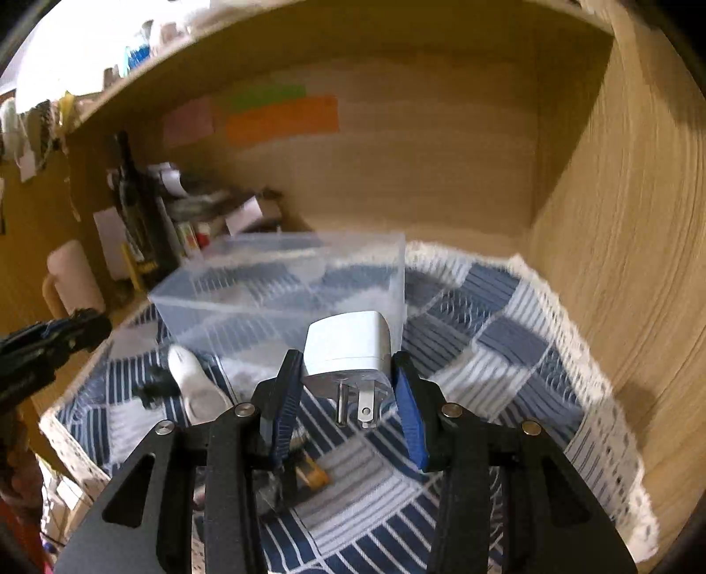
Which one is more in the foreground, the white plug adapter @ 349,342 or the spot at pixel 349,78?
the white plug adapter @ 349,342
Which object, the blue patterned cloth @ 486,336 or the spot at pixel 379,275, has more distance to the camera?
the spot at pixel 379,275
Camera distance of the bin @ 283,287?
0.373 metres
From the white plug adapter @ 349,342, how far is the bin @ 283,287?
0.281 metres
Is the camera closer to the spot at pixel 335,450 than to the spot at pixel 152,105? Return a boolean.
true
